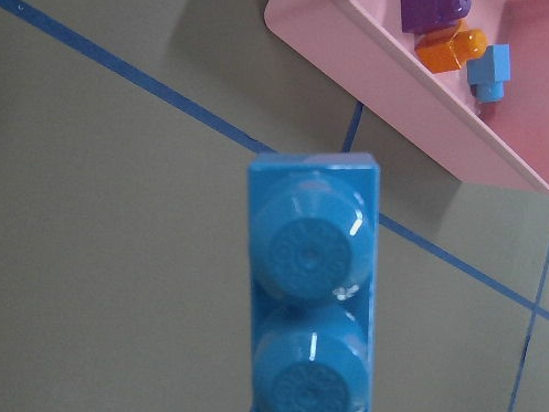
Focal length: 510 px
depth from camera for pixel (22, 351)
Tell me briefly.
Somewhere near 0.308 m.
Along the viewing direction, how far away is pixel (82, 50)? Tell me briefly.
Somewhere near 0.315 m.
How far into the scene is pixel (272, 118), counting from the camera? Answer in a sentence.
Pixel (272, 118) sits about 0.405 m away.
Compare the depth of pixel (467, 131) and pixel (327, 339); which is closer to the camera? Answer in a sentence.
It's pixel (327, 339).
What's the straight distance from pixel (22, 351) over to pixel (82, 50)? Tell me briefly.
~0.186 m
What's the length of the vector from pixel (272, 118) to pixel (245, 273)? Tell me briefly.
0.123 m or so.
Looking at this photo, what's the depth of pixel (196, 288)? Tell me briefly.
Looks like 0.375 m.
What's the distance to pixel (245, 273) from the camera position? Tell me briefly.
0.400 m.
